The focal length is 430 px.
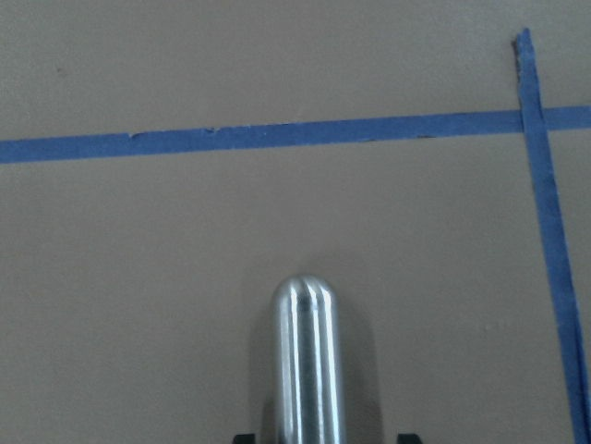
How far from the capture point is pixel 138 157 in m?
0.175

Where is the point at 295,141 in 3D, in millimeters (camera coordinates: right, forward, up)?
(0, 177, 34)

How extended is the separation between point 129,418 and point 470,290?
0.458 feet

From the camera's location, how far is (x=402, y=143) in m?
0.178

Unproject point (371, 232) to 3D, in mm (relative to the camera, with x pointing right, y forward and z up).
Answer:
(30, 173, -3)

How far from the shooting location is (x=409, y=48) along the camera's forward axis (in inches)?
7.26

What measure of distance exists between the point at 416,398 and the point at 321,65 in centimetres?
14.0

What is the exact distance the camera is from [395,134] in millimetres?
178

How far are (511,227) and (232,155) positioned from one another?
11.7 centimetres

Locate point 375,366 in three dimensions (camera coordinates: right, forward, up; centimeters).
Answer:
(3.1, 16.5, -5.5)

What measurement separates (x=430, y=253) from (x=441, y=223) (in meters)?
0.013

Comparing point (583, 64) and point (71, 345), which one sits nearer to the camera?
point (71, 345)

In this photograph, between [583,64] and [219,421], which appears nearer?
[219,421]

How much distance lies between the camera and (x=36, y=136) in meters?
0.175

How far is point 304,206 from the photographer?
0.173 metres

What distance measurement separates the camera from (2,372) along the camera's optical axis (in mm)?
162

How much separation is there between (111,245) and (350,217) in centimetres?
9.6

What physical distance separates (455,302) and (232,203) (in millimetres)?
97

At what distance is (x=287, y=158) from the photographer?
0.176m

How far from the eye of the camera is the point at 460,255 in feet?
0.564
